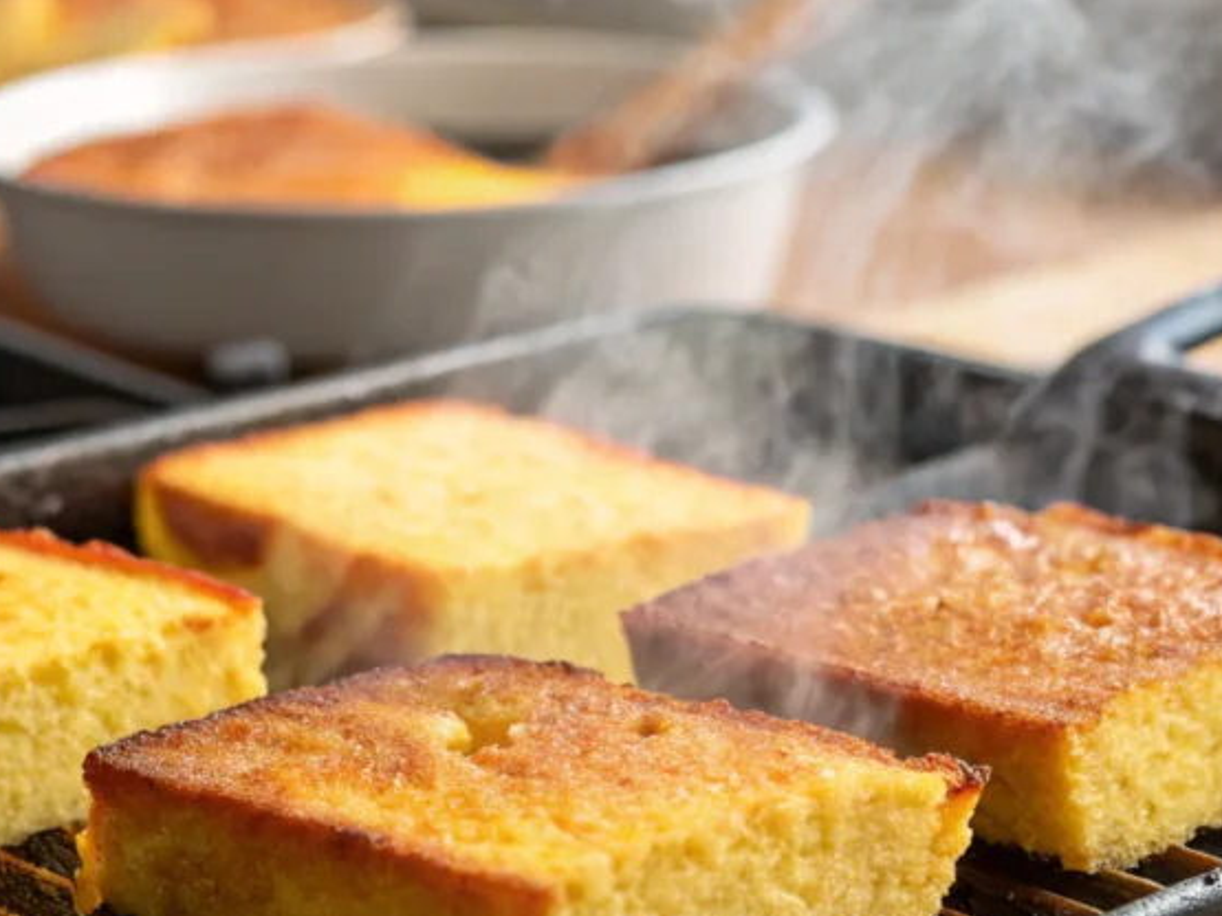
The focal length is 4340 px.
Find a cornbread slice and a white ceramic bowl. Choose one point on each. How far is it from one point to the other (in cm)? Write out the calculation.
Cornbread slice: at (525, 855), depth ≈ 49.6 cm
White ceramic bowl: at (393, 247), depth ≈ 81.9 cm
Gap in the image plane ≈ 8.5 cm
Depth gap = 81.9 − 49.6 = 32.3 cm
Total distance = √(gap in the image plane² + depth gap²) = √(8.5² + 32.3²) = 33.4 cm
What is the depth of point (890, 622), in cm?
58.9
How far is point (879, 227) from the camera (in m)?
0.979
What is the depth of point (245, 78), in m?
0.962
